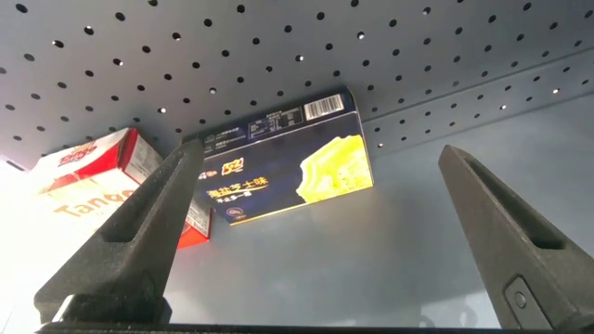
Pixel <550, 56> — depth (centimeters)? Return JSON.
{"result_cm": 27.0}
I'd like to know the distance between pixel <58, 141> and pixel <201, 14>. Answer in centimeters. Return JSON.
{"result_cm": 17.4}
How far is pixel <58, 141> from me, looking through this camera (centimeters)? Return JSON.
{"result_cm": 26.3}
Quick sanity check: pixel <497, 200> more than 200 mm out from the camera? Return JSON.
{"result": false}
